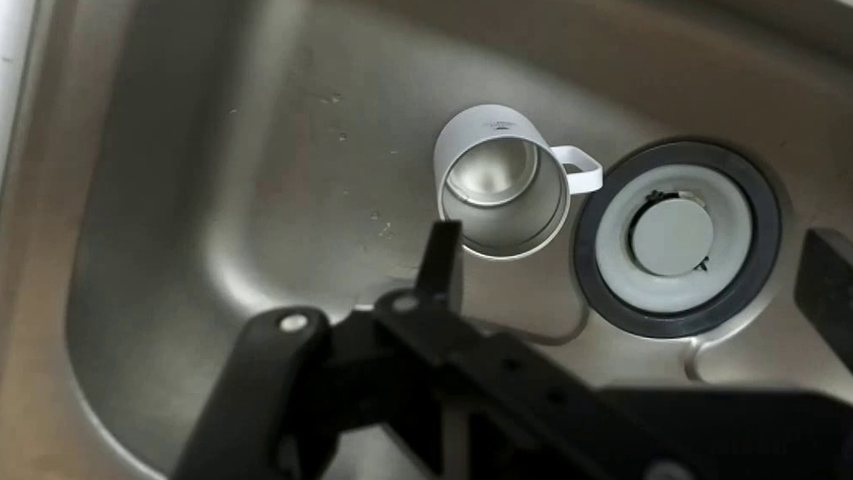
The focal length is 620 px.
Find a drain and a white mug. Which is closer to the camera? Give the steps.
Drain: at (678, 222), depth ~ 55.6 cm
White mug: at (504, 182), depth ~ 49.1 cm
Compare the depths: 49.1 < 55.6
Closer to the camera: white mug
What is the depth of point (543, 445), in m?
0.077
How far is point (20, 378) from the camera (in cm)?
30.8
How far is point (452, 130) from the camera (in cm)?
43.9
